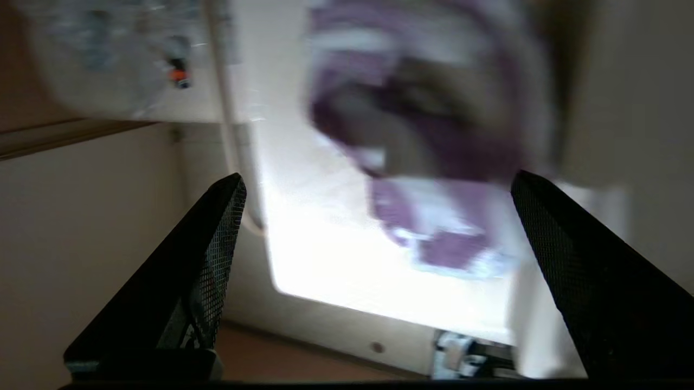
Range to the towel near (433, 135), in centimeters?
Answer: Its depth is about 17.7 cm.
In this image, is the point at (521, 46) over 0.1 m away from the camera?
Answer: yes
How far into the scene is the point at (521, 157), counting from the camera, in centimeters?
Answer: 17.5 cm, roughly.
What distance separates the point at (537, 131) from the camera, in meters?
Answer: 0.175 m, roughly.
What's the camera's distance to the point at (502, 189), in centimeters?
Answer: Around 18.0 cm.
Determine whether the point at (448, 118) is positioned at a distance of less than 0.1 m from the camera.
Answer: no
